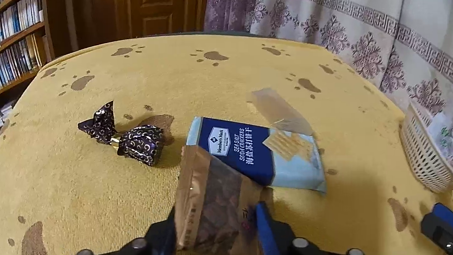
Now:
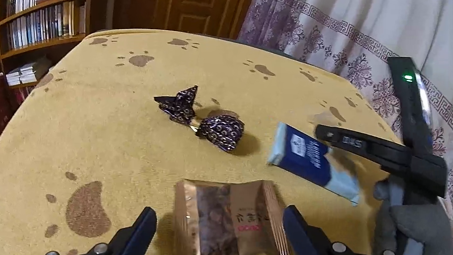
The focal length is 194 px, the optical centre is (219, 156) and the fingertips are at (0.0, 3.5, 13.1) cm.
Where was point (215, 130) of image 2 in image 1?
[130, 147]
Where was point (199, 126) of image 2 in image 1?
[118, 144]
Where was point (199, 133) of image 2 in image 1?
[121, 152]
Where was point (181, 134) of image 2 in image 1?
[108, 157]
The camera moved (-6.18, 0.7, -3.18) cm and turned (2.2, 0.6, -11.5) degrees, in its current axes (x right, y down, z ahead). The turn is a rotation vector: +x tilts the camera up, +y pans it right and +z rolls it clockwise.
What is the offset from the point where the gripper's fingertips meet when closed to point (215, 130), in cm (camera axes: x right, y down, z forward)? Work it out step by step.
In image 1: (130, 147)
Lens distortion: small
Without the rotation = (130, 147) rotated by (-2.2, -0.6, 11.5) degrees = (131, 137)
Parallax in x = 131 - 215 = -84 px
Pixels from centre = 131 - 219 = -88 px
Depth = (focal length · move right - pixels from centre · move ahead) / parallax = (194 · (-6.18) - (-88) · (-3.18)) / (-84) = (-1198.92 - 279.84) / (-84) = -1478.76 / (-84) = 17.6 cm
Right of the camera = (x - centre x) · depth / focal length = (215 - 219) · 17.6 / 194 = -0.4 cm
Down from the camera = (y - centre y) · depth / focal length = (130 - 156) · 17.6 / 194 = -2.4 cm
Offset = (right, down, depth) - fingertips = (-0.4, -2.4, 17.6) - (0.0, 3.5, 13.1) = (-0.4, -5.9, 4.5) cm
Is that point where the fingertips would close? no
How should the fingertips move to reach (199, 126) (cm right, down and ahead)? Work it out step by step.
In image 1: (118, 144)
Lens distortion: too large to triangulate
Depth ≈ 17.3 cm
Right of the camera = (x - centre x) · depth / focal length = (199 - 219) · 17.3 / 194 = -1.8 cm
Down from the camera = (y - centre y) · depth / focal length = (126 - 156) · 17.3 / 194 = -2.7 cm
Offset = (right, down, depth) - fingertips = (-1.8, -2.7, 17.3) - (0.0, 3.5, 13.1) = (-1.8, -6.2, 4.2) cm
Is that point where the fingertips would close? no
